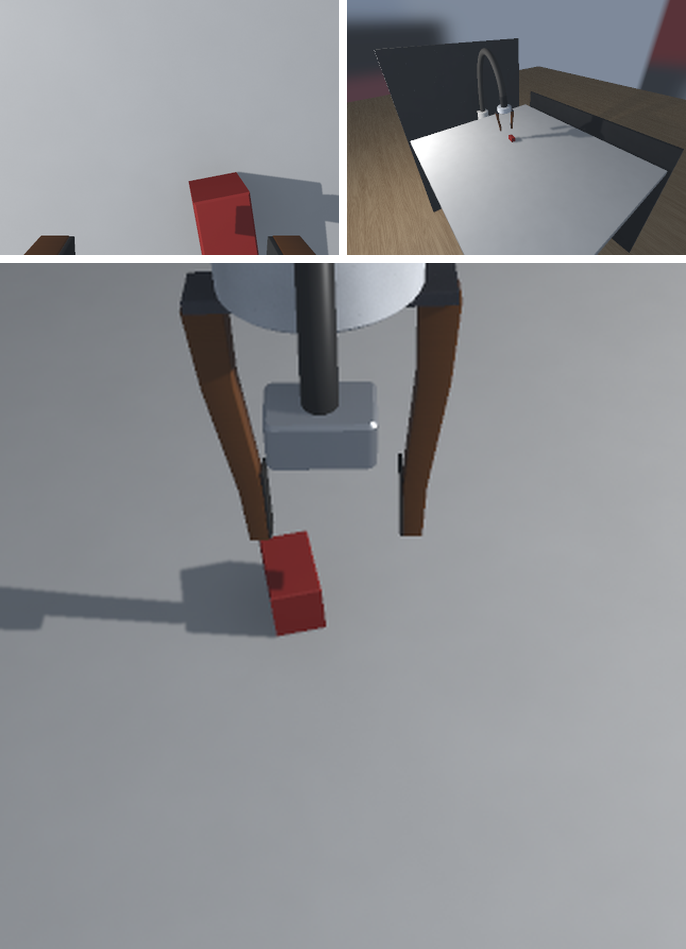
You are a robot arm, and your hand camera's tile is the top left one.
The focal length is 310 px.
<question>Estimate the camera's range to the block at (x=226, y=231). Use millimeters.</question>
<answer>Roughly 145 mm from the viewpoint.</answer>
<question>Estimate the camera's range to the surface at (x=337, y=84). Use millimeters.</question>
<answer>Roughly 161 mm from the viewpoint.</answer>
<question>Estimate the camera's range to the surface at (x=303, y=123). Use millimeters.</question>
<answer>Roughly 165 mm from the viewpoint.</answer>
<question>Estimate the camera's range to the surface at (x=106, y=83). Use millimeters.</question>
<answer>Roughly 159 mm from the viewpoint.</answer>
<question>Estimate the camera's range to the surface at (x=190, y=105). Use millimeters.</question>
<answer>Roughly 162 mm from the viewpoint.</answer>
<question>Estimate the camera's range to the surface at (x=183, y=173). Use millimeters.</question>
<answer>Roughly 169 mm from the viewpoint.</answer>
